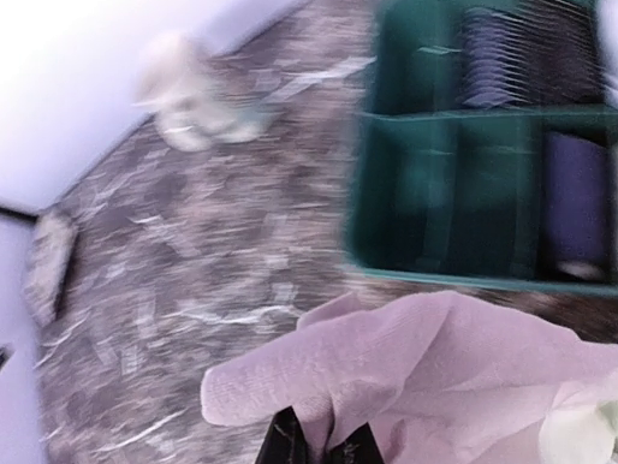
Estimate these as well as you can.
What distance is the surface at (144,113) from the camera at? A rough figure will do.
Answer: About 26 in from the camera.
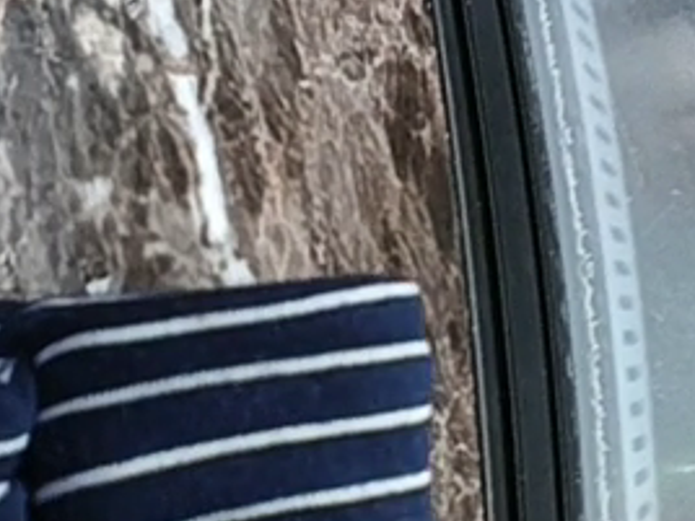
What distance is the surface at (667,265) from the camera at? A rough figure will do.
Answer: About 13 in from the camera.
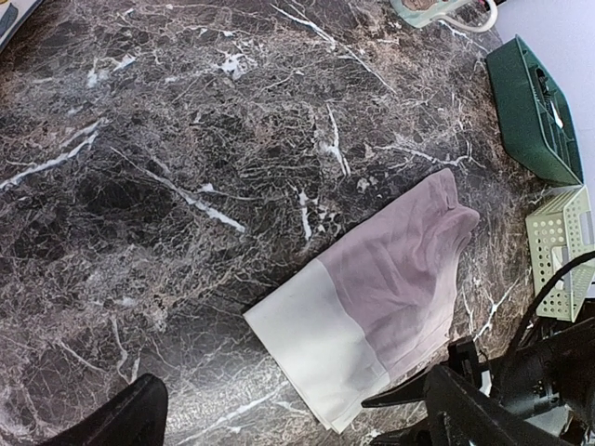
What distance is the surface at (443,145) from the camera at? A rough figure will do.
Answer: About 14 in from the camera.
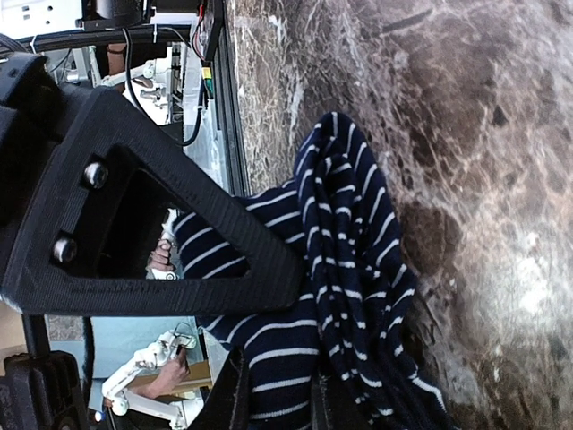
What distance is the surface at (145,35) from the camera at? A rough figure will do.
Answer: About 21 in from the camera.
